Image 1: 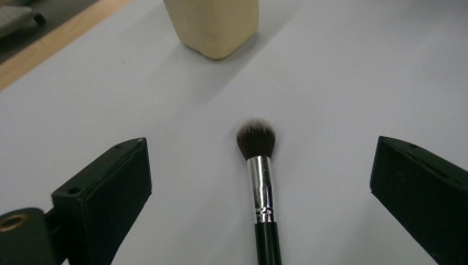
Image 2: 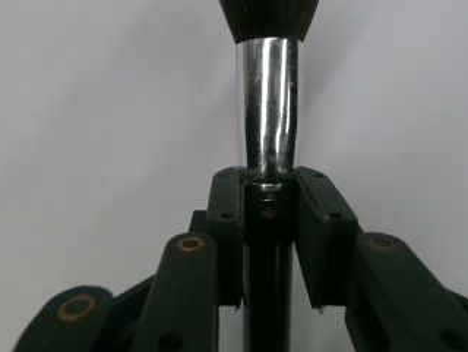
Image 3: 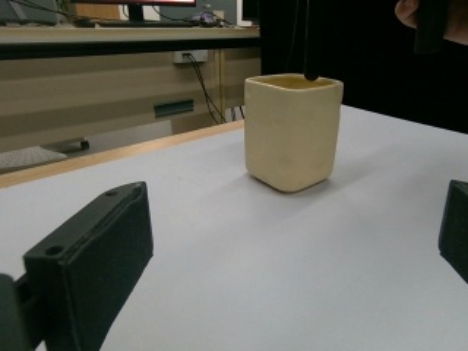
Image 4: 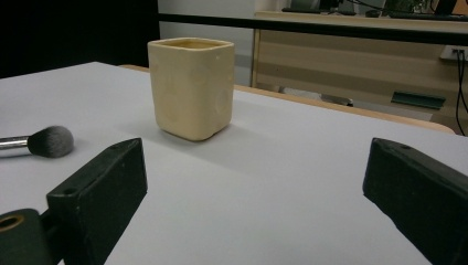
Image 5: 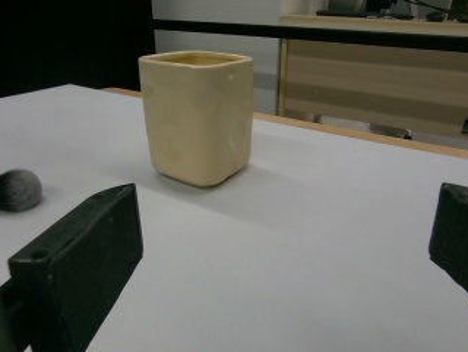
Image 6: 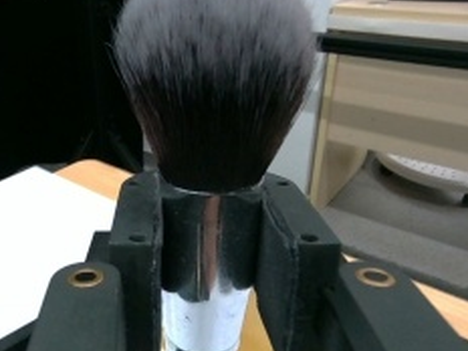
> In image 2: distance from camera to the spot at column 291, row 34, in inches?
2.9 inches
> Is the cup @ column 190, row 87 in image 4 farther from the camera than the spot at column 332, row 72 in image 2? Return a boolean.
True
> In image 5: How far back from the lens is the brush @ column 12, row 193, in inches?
10.3 inches
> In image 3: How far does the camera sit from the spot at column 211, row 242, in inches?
10.4 inches
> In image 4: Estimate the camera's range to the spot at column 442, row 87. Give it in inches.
44.0 inches
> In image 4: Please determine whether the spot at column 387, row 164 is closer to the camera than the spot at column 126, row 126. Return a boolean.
True
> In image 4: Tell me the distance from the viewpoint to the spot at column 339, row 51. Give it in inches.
50.5 inches
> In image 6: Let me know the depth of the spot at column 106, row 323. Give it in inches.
2.3 inches
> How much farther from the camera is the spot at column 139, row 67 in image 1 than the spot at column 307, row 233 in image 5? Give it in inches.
2.2 inches
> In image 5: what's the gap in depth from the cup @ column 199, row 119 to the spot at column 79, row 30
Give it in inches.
47.6 inches
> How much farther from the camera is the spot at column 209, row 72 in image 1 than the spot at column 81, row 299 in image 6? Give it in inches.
8.3 inches
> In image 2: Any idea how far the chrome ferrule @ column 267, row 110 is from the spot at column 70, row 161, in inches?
4.3 inches
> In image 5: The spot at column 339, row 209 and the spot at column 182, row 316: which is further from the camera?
The spot at column 339, row 209
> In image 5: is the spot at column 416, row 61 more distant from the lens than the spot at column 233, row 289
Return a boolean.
True
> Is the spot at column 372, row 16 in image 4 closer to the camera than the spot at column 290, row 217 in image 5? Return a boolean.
False
